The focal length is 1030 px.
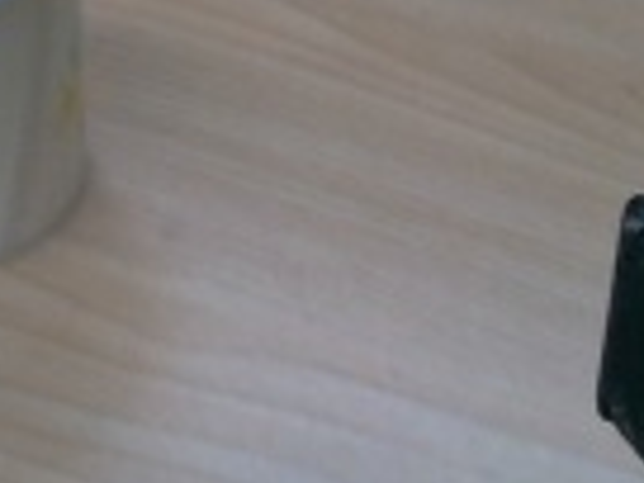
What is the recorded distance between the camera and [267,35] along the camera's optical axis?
281 millimetres

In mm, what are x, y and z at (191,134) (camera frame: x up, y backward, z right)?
(27, -258, -33)

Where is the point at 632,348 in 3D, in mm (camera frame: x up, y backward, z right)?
(-9, -97, 26)

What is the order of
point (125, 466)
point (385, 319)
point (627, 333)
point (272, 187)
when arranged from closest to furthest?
point (627, 333)
point (125, 466)
point (385, 319)
point (272, 187)

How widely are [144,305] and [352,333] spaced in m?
0.046

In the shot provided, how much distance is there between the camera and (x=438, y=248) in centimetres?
24.1

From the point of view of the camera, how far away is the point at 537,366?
22.5cm

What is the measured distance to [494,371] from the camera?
0.733 ft

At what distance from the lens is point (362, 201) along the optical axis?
249 millimetres

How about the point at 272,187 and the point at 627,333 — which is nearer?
the point at 627,333

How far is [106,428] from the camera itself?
21.0cm

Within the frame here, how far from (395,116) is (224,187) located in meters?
0.048

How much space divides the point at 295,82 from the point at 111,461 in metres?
0.113

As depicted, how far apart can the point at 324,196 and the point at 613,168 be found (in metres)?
0.069

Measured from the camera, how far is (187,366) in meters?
0.219

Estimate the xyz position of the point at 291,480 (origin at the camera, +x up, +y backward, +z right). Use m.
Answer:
(-0.047, -0.206, -0.007)

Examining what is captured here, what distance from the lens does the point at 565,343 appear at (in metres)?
0.229

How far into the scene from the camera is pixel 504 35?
28.5 cm

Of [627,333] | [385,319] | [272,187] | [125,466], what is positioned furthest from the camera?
[272,187]

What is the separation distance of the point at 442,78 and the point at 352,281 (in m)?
0.069

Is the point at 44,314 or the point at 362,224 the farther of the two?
the point at 362,224

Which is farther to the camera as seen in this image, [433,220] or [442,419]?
[433,220]

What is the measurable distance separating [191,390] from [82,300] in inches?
1.32
